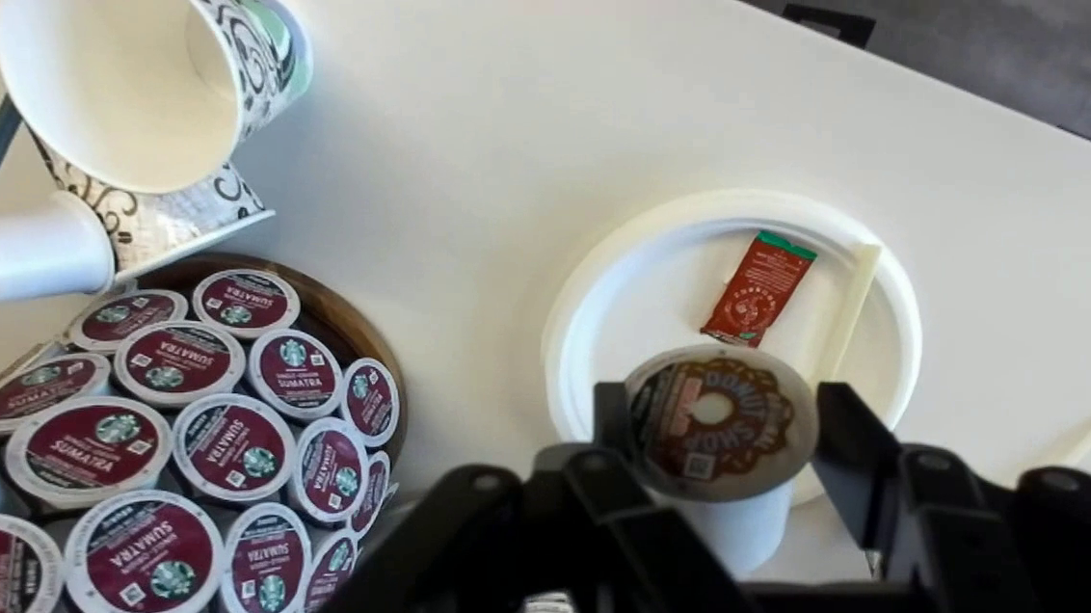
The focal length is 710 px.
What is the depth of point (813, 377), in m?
0.44
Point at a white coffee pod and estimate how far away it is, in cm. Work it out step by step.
Location: (39, 252)
Opposite edges: (33, 209), (43, 296)
Apparent size = sqrt((43 - 33)**2 + (296 - 209)**2) = 88 px
Real size ~ 3.9 cm
Depth = focal length * real size / apparent size = 710 * 3.9 / 88 = 31.5 cm
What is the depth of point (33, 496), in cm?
24.3
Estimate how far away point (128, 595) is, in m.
0.24
